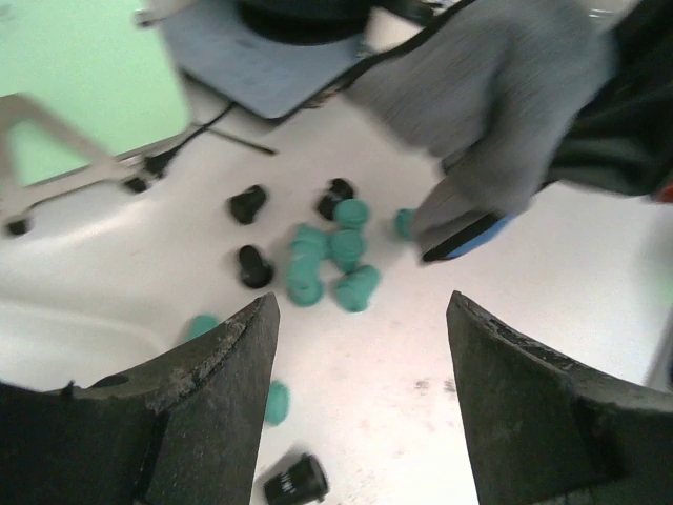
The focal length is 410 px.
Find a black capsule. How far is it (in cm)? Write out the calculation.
Location: (246, 204)
Edges: (234, 217), (263, 188)
Apparent span = √((263 - 234)² + (217 - 188)²) = 41 px
Real span ≈ 4.6 cm
Distance from the camera = focal length · real span / apparent span = 410 · 4.6 / 41 = 46.0 cm
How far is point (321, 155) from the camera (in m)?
0.526
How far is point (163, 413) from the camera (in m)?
0.064
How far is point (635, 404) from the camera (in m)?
0.060
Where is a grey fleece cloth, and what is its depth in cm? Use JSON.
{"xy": [489, 95], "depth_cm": 18.0}
